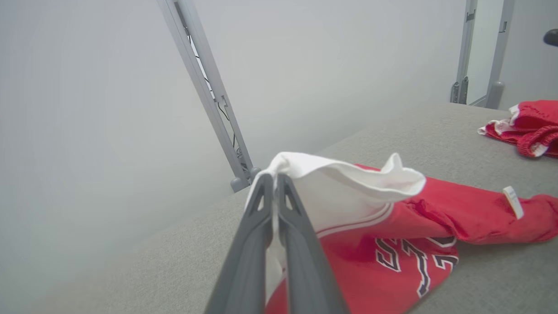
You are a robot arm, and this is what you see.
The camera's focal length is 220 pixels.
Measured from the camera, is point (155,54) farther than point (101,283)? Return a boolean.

true

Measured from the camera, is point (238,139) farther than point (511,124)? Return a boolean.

true

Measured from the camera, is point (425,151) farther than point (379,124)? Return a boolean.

false

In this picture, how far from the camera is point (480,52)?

84.7 cm

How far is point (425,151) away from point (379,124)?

17.9 cm

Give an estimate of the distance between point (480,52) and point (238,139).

99.2 cm

